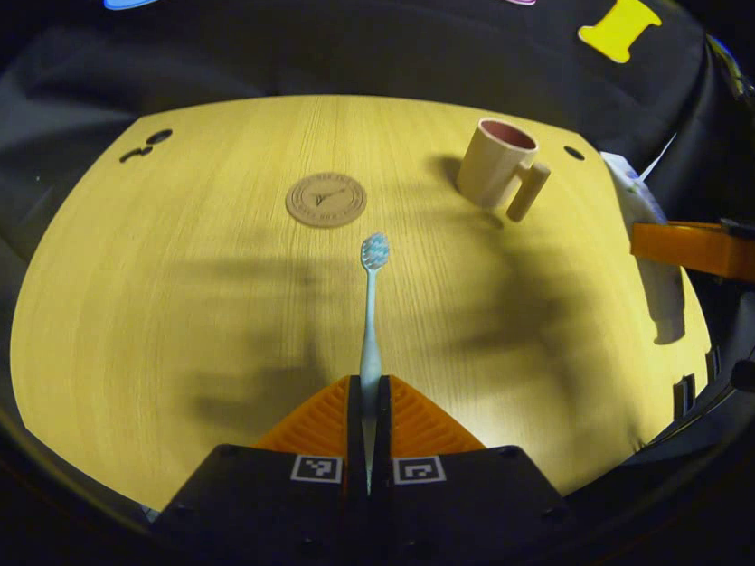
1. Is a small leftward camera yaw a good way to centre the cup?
no
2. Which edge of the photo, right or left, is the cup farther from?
left
